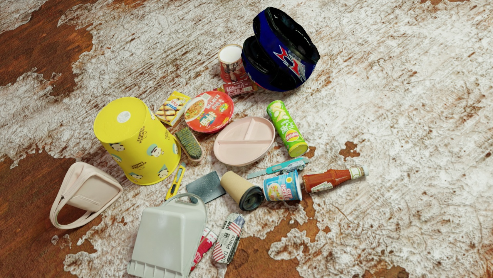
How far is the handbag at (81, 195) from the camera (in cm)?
118.8
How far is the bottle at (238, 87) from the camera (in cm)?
139.7
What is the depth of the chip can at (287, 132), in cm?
124.8
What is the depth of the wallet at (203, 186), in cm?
120.8
